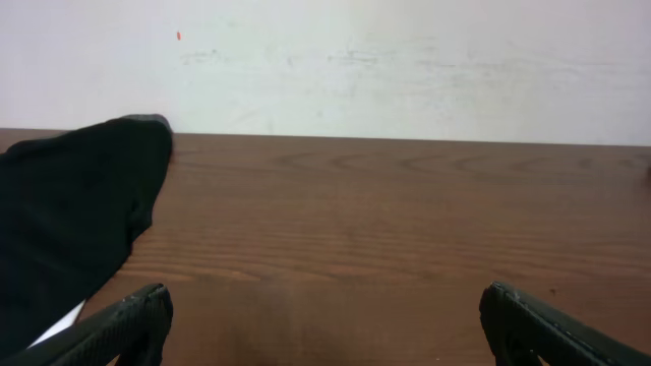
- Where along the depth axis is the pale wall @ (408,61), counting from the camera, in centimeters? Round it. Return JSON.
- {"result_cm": 57}
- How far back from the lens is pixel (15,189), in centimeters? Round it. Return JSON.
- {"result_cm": 38}
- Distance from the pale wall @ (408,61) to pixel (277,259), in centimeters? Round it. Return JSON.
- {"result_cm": 42}
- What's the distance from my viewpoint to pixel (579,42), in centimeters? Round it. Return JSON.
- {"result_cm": 57}
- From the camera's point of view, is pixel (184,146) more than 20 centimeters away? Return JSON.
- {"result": true}
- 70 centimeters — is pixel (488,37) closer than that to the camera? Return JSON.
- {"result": true}
